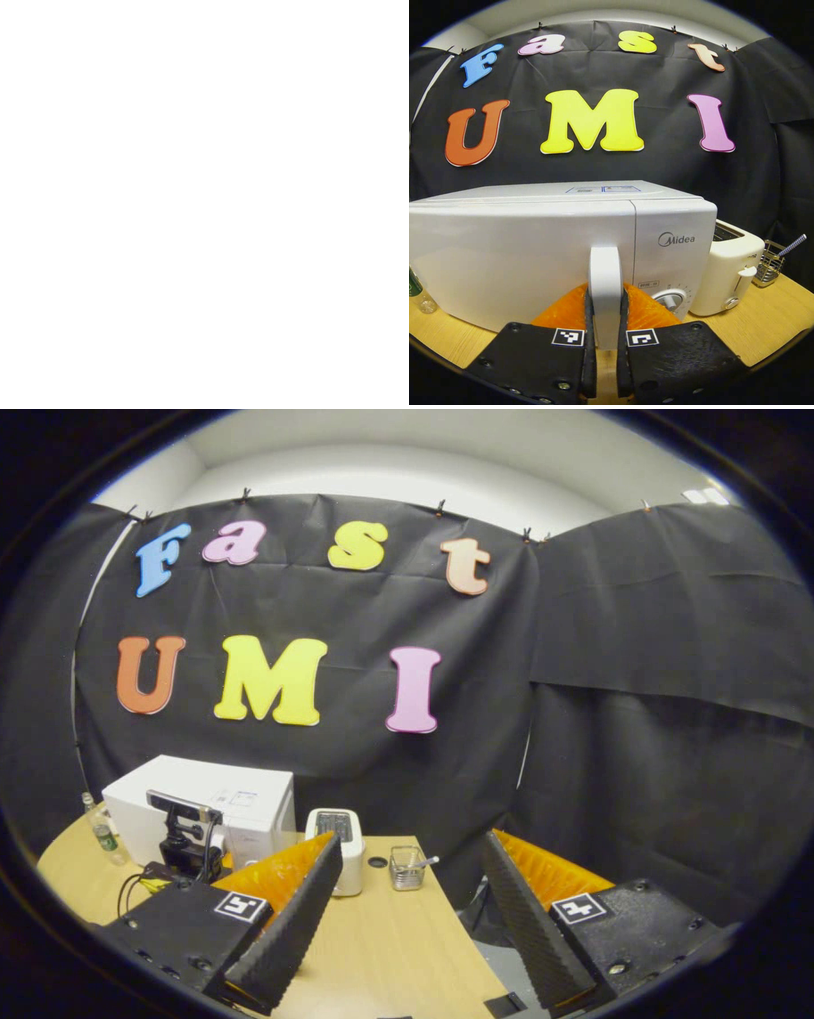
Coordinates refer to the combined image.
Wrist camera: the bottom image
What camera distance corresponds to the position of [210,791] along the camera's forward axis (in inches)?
19.21

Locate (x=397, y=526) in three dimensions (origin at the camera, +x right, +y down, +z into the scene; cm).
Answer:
(-3.0, -78.7, 83.1)

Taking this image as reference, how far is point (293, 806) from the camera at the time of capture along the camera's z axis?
0.68 metres

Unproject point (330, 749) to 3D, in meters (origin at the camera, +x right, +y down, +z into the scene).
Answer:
(-0.240, 0.121, 0.845)

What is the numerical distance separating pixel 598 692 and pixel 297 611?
933 mm

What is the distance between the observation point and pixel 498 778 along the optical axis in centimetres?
93.0

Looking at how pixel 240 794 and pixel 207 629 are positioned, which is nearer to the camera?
pixel 240 794

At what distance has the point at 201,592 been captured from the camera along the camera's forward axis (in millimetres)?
650

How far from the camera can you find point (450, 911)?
1.573 feet

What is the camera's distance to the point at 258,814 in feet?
1.47

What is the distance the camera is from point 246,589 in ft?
2.43

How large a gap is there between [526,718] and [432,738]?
341 millimetres

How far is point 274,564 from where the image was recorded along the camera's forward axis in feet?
2.51

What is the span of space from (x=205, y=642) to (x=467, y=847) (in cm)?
121.7

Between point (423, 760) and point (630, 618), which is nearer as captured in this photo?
point (630, 618)

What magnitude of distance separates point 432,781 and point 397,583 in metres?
0.75

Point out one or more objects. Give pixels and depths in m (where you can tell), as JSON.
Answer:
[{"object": "wooden table", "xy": [375, 942]}, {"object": "microwave", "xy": [242, 801], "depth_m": 0.484}]

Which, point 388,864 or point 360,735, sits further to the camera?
point 360,735
